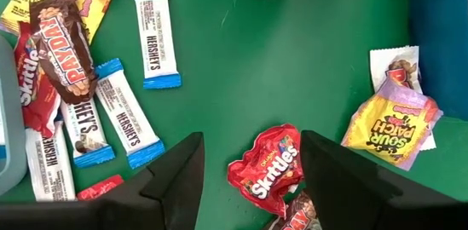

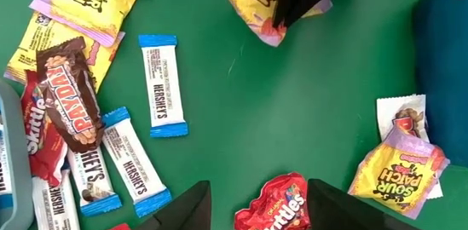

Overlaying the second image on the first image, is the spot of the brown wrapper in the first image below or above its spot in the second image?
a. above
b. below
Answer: a. above
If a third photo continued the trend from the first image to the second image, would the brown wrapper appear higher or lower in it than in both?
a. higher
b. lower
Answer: b. lower
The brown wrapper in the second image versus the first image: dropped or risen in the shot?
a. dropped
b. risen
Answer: a. dropped
